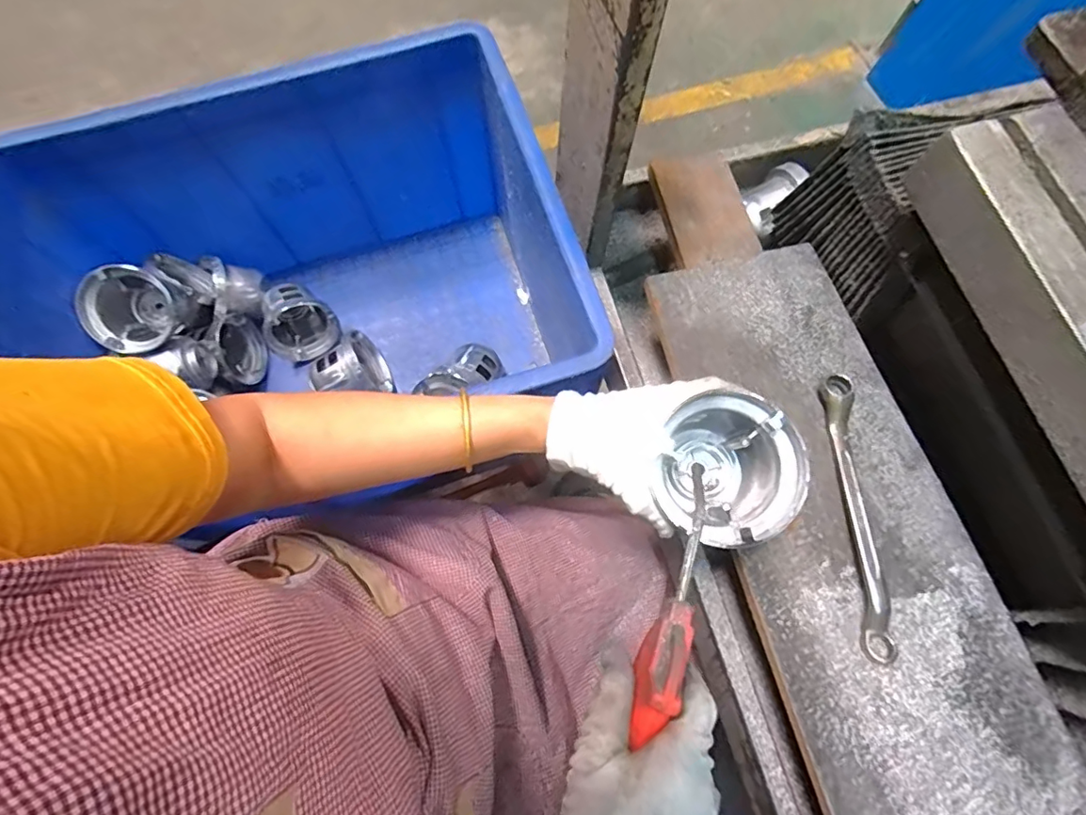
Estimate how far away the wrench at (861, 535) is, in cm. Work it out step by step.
Edge pixels: (833, 375), (881, 664)
Actual size across the line of sight ≈ 22.8 cm
Size in the image = √((881 − 833)² + (664 − 375)²) = 293 px
Focal length ≈ 530 px
Depth = focal length × actual size ÷ size in the image = 530 × 22.8 ÷ 293 = 41.2 cm
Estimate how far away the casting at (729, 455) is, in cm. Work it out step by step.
Edge pixels: (731, 388), (731, 549)
Actual size across the line of sight ≈ 10.7 cm
Size in the image = 549 − 388 = 161 px
Depth = focal length × actual size ÷ size in the image = 530 × 10.7 ÷ 161 = 35.2 cm
